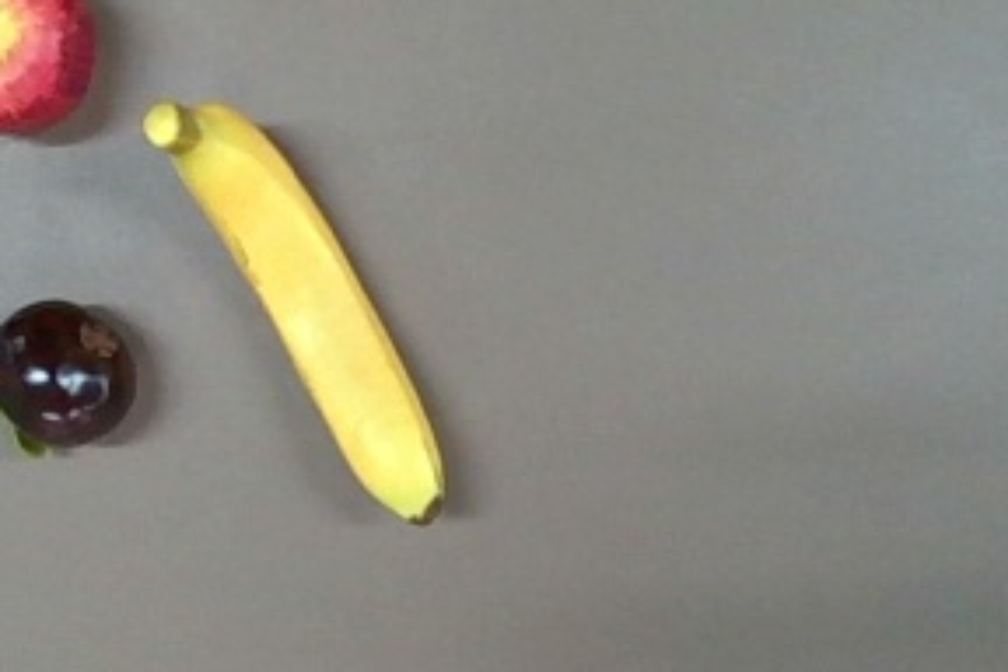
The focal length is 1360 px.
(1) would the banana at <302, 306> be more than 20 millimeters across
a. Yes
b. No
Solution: a
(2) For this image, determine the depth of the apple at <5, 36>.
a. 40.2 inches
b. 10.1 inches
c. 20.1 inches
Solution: c
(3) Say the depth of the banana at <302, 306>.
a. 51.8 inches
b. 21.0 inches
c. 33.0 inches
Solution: b
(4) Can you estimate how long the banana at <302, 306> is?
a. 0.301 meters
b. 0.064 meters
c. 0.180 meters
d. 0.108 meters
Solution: c
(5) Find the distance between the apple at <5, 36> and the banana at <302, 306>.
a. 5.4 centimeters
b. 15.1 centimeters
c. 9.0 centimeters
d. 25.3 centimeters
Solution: b
